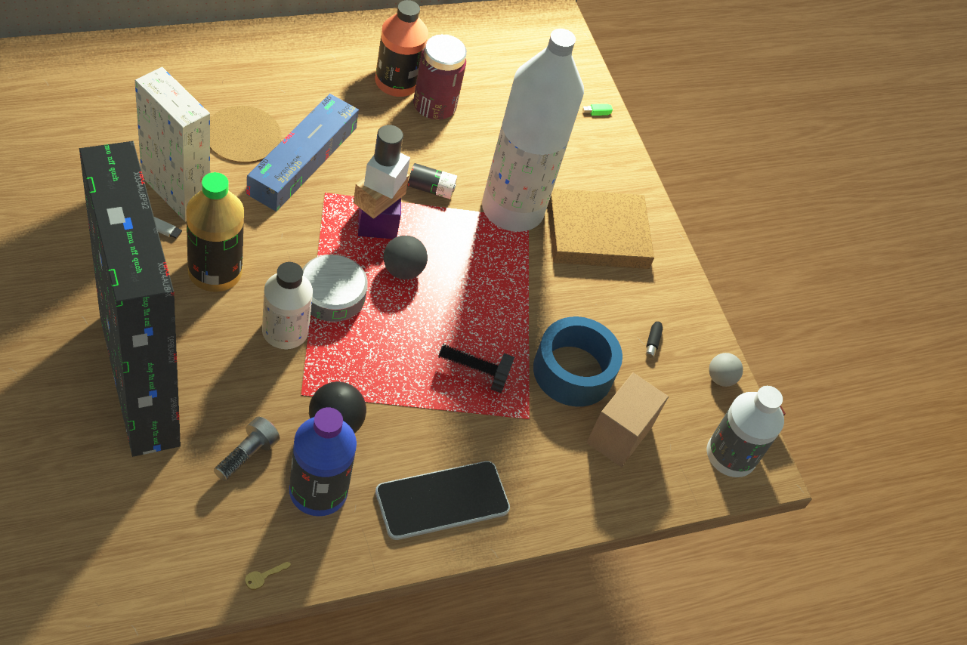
Checking the box at [133, 295] against the ball at [341, 401], the one with less depth is the box.
The distance from the camera to the spot at [678, 186] is 3.05 m.
In terms of distance to the camera, between the spot at [122, 376] and the spot at [392, 211] the larger belongs to the spot at [392, 211].
The distance from the camera to the spot at [508, 81] exceeds that to the bottle at [214, 235] by 0.39 m.
